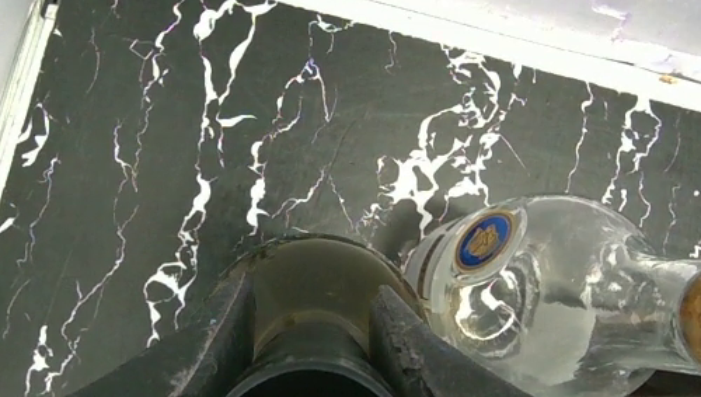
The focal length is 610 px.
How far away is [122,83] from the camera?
1.219 feet

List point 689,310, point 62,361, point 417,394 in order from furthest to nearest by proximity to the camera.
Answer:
1. point 62,361
2. point 689,310
3. point 417,394

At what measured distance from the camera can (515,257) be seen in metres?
0.219

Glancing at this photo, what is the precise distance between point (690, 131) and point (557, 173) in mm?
93

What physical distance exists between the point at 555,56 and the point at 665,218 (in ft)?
0.403

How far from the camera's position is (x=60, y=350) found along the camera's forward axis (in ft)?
1.146

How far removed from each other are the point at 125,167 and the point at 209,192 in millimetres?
54

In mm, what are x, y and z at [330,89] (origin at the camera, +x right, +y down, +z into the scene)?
(-13, -68, 382)

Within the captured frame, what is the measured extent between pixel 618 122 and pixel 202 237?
0.272 m

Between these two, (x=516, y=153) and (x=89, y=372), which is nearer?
(x=89, y=372)

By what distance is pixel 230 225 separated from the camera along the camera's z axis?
1.203 ft

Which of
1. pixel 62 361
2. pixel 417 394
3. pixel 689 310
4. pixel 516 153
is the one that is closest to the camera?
pixel 417 394

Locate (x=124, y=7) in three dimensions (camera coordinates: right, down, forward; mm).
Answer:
(-143, -120, 377)

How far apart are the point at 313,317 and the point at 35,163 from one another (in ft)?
0.987

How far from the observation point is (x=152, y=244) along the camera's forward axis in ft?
1.185

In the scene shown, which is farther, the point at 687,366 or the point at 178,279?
the point at 178,279

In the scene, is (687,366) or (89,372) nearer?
(687,366)

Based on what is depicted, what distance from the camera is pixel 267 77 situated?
0.380 m

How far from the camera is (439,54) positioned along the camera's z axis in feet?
1.283

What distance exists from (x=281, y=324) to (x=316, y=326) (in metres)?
0.012

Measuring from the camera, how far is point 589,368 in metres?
0.198

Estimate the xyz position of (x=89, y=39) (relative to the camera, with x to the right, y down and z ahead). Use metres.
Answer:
(-0.164, -0.099, 0.373)

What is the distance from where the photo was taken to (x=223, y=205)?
368 millimetres
